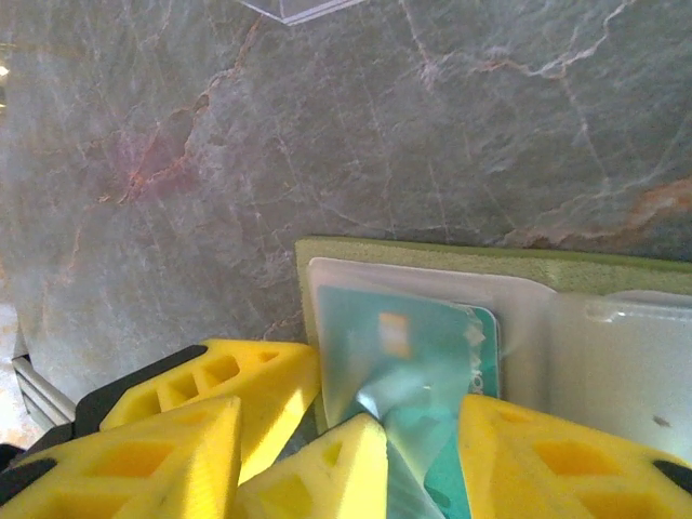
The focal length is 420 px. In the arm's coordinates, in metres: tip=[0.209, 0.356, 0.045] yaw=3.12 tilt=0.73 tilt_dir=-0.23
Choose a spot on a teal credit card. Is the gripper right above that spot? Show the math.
Teal credit card: pixel (402, 356)
Where the gripper would land: (403, 375)
Error right in the picture: about 0.000 m
Error up in the picture: about 0.005 m
Picture right, in the arm's axes = (cos(yaw), sin(yaw)) = (cos(3.12), sin(3.12)) = (-1.000, 0.022)
Picture up, in the arm's axes = (-sin(yaw), cos(yaw)) = (-0.022, -1.000)
Move = error right * picture right + error up * picture up = 0.000 * (-1.000, 0.022) + 0.005 * (-0.022, -1.000) = (0.000, -0.005) m
Goal = tip + move = (0.209, 0.356) + (0.000, -0.005) = (0.209, 0.351) m
Length of the move = sqrt(0.000^2 + (-0.005)^2) = 0.005 m
Lined up (within 0.02 m)? 0.005 < 0.02, so yes
